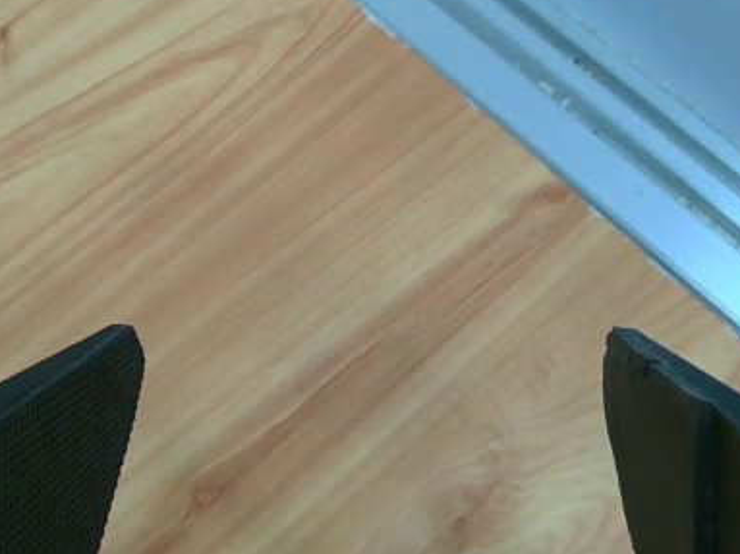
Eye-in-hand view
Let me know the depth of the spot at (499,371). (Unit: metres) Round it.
0.24

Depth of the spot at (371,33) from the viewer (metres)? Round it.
0.29

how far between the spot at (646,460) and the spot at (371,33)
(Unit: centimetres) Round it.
20

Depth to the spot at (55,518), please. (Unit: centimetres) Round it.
12

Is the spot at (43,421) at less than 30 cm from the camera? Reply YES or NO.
YES.

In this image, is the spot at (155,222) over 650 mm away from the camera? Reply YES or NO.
NO.

